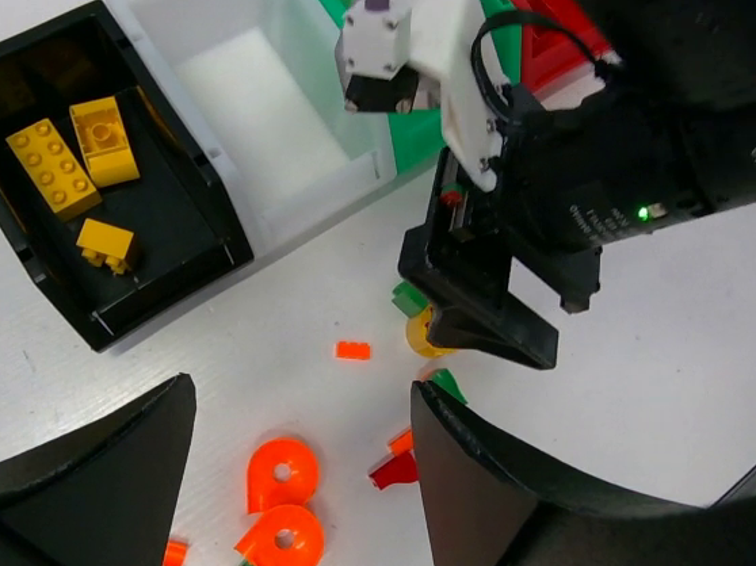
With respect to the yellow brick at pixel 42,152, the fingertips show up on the right side of the frame.
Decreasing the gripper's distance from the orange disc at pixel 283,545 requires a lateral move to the left.
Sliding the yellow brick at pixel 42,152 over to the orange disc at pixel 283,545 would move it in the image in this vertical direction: down.
